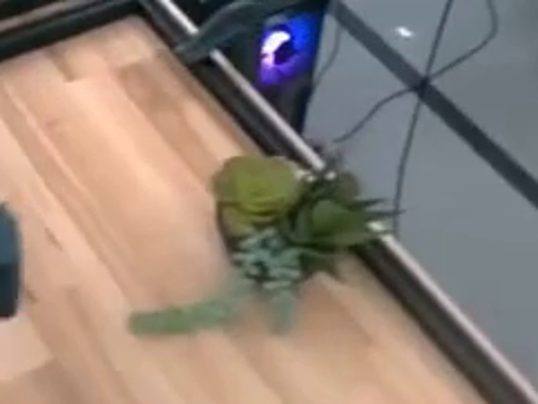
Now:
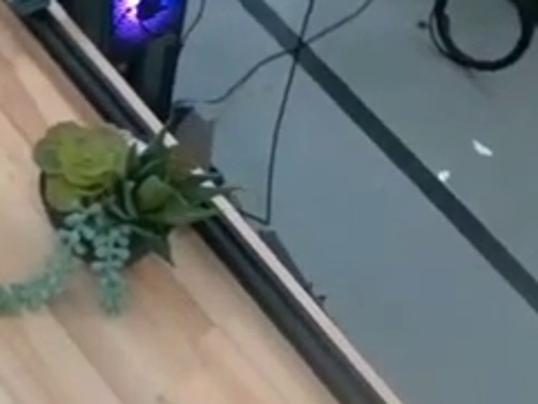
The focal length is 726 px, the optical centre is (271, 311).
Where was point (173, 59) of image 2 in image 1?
[304, 100]
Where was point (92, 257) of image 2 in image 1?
[265, 278]
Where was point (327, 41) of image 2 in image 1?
[449, 77]
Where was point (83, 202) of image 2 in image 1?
[257, 227]
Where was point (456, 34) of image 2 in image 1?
out of view
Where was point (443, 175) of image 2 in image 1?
out of view
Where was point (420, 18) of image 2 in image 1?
out of view
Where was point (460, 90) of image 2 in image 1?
out of view
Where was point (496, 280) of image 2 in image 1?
out of view
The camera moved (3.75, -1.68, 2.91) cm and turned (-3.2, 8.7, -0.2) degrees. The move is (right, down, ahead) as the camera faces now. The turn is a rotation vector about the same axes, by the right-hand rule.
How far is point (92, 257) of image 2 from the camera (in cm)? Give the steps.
In image 1: (265, 278)
Lens distortion: small
Corrected for the turn = (265, 278) rotated by (3.2, -8.7, 0.2) degrees = (154, 236)
Shift in x = 154 − 92 = 62 px
Pixels from centre = 154 − 271 = -117 px
Depth = (focal length × move right − pixels from centre × move ahead) ÷ shift = (726 × 3.75 − (-117) × 2.91) ÷ 62 = (2722.5 − (-340.47)) ÷ 62 = 3062.97 ÷ 62 = 49.4 cm
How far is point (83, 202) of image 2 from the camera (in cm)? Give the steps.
In image 1: (257, 227)
Lens distortion: small
Corrected for the turn = (257, 227) rotated by (3.2, -8.7, 0.2) degrees = (145, 184)
Shift in x = 145 − 83 = 62 px
Pixels from centre = 145 − 271 = -126 px
Depth = (focal length × move right − pixels from centre × move ahead) ÷ shift = (726 × 3.75 − (-126) × 2.91) ÷ 62 = (2722.5 − (-366.66)) ÷ 62 = 3089.16 ÷ 62 = 49.8 cm
